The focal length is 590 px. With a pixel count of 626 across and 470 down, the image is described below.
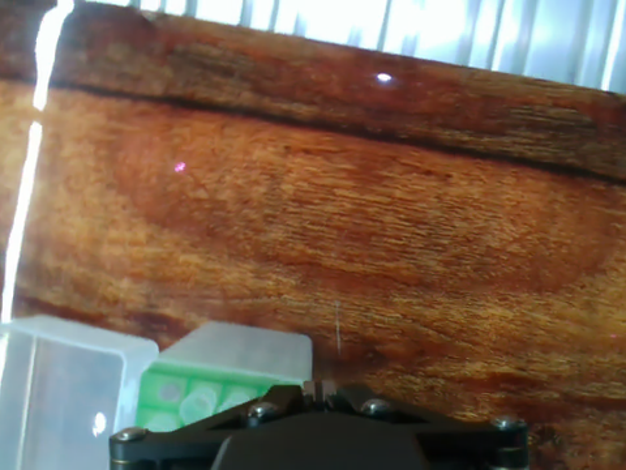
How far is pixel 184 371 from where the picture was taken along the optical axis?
0.985 ft

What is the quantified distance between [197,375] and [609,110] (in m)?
0.33

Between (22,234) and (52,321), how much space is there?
6.7 cm

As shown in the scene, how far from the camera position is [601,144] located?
41.6cm

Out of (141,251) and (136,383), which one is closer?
(136,383)

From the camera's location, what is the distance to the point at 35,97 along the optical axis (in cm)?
43.0

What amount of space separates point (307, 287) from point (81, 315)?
16.6cm

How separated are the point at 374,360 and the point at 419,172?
5.53 inches

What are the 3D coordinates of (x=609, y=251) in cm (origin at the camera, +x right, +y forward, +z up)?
(21.3, 41.9, -1.2)

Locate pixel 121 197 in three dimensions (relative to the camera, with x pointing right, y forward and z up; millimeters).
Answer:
(-138, 431, 27)

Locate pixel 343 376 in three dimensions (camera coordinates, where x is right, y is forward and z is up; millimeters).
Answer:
(22, 430, -103)

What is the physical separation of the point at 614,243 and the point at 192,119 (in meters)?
0.32

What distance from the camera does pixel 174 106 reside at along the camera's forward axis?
0.43 m

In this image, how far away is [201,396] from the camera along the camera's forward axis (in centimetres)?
29.8

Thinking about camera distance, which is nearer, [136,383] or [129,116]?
[136,383]

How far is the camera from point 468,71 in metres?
0.42

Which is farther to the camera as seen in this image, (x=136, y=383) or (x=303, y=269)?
(x=303, y=269)

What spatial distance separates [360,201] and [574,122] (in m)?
0.16

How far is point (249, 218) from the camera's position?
429mm

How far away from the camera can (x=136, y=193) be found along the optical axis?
43.1 centimetres

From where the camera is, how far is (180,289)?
0.43 m
